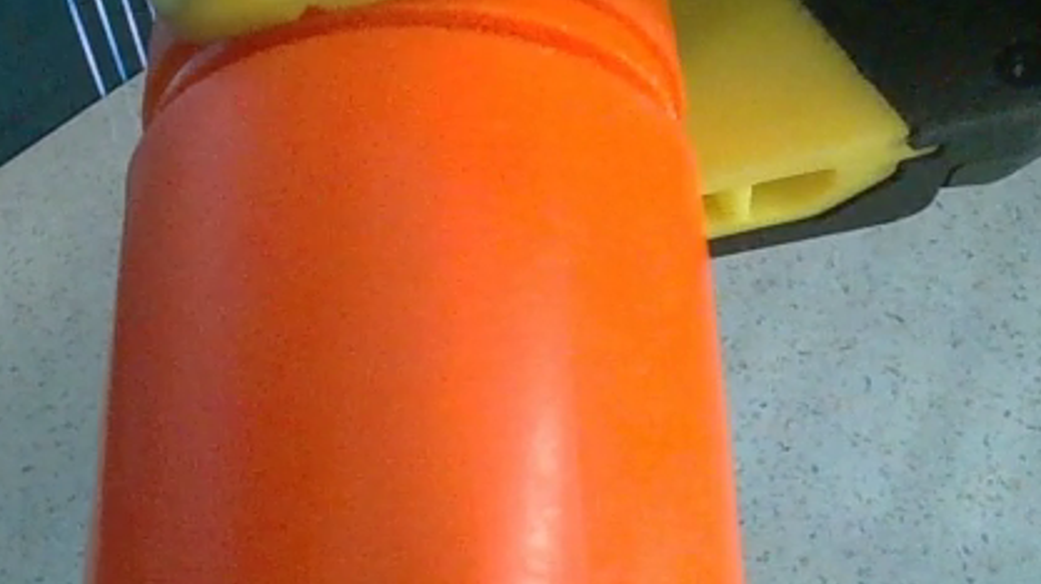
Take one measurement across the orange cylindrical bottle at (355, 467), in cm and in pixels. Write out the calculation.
Physical size ≈ 4.4 cm
Endpoints: (103, 467), (730, 467)
Apparent size = 730 − 103 = 627 px
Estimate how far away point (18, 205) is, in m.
0.520
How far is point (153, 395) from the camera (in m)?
0.065
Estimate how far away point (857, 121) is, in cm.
10.8
